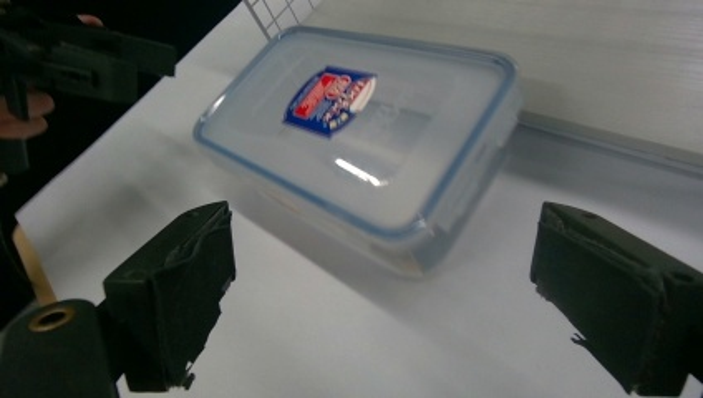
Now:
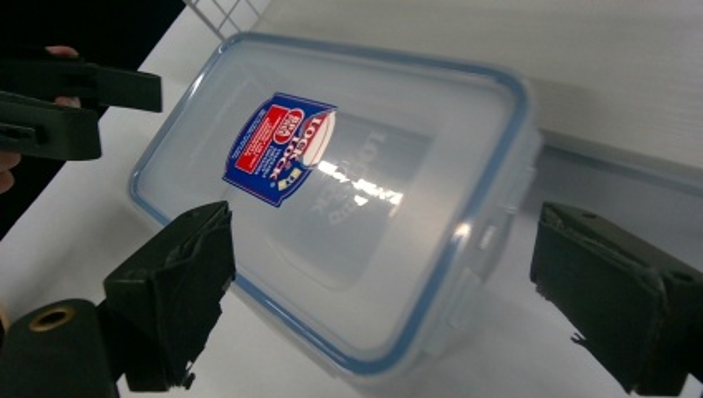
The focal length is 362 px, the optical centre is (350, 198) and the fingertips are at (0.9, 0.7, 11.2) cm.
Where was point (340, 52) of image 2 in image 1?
[379, 41]
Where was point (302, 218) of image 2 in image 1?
[348, 146]
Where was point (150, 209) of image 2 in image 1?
[213, 146]
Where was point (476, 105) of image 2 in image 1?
[478, 76]
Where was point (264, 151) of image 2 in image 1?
[317, 103]
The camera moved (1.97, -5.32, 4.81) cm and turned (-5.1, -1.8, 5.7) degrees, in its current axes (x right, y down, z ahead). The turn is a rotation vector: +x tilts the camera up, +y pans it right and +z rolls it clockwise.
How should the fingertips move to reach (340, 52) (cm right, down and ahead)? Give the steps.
In image 1: (379, 41)
Lens distortion: small
Corrected for the turn = (379, 41) rotated by (5.1, 1.8, -5.7) degrees = (374, -2)
Shift in y = -2 - 52 = -54 px
Pixels from centre = -2 - 198 = -200 px
Depth = (focal length × move down - pixels from centre × move ahead) / shift = (362 × (-5.32) - (-200) × 4.81) / (-54) = (-1925.84 - (-962)) / (-54) = -963.84 / (-54) = 17.8 cm
Right of the camera = (x - centre x) × depth / focal length = (340 - 350) × 17.8 / 362 = -0.5 cm
Down from the camera = (y - centre y) × depth / focal length = (52 - 198) × 17.8 / 362 = -7.2 cm
From the fingertips = (right, down, depth) - fingertips = (-0.5, -7.2, 17.8) - (0.9, 0.7, 11.2) = (-1.4, -7.9, 6.6) cm
Between the fingers? no
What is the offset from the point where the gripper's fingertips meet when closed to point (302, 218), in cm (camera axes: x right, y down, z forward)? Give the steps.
In image 1: (348, 146)
Lens distortion: small
Corrected for the turn = (348, 146) rotated by (5.1, 1.8, -5.7) degrees = (353, 113)
Shift in y = 113 - 218 = -105 px
Pixels from centre = 113 - 198 = -85 px
Depth = (focal length × move down - pixels from centre × move ahead) / shift = (362 × (-5.32) - (-85) × 4.81) / (-105) = (-1925.84 - (-408.85)) / (-105) = -1516.99 / (-105) = 14.4 cm
Right of the camera = (x - centre x) × depth / focal length = (302 - 350) × 14.4 / 362 = -1.9 cm
Down from the camera = (y - centre y) × depth / focal length = (218 - 198) × 14.4 / 362 = 0.8 cm
From the fingertips = (right, down, depth) - fingertips = (-1.9, 0.8, 14.4) - (0.9, 0.7, 11.2) = (-2.8, 0.1, 3.2) cm
Between the fingers? no
